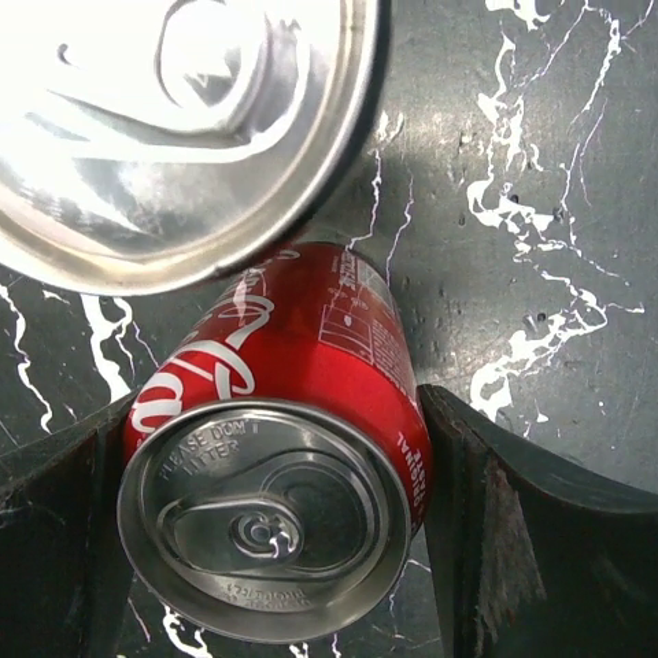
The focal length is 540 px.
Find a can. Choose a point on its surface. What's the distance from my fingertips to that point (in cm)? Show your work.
Where the fingertips would meet: pixel (289, 395), depth: about 14.9 cm
Can: pixel (273, 499), depth: about 8.7 cm
Ahead = object depth - fingertip depth = 8.7 - 14.9 = -6.2 cm
Right of the fingertips: about 0.1 cm
Down from the fingertips: about 1.0 cm
Total distance = sqrt(ahead^2 + right^2 + down^2) = sqrt((-6.2)^2 + 0.1^2 + 1.0^2) = 6.3 cm
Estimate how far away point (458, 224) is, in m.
0.192
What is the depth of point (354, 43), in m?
0.049
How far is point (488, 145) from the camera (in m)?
0.184
